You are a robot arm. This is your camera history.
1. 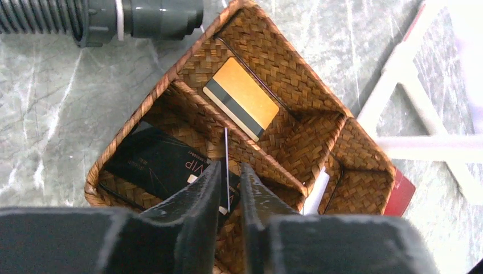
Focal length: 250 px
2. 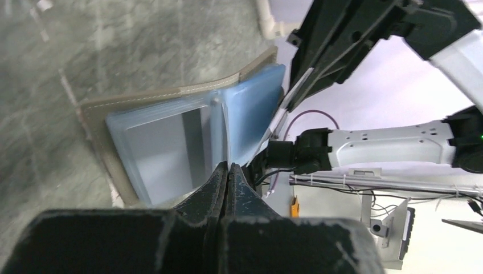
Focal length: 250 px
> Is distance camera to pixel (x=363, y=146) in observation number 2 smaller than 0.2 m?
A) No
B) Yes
A
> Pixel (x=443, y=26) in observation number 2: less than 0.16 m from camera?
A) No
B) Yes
A
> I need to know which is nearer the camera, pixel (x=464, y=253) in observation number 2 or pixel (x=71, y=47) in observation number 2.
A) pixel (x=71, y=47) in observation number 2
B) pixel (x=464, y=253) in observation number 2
A
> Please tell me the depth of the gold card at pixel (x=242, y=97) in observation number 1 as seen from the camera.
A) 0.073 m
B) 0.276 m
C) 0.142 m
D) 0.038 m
B
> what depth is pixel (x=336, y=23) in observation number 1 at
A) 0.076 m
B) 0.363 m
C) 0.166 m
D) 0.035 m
B
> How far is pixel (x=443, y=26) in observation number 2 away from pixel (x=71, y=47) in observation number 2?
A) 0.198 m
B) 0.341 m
B
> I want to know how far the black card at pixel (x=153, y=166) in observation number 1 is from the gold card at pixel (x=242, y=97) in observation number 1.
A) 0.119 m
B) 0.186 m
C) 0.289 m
A
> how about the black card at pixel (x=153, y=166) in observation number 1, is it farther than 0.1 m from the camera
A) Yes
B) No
A
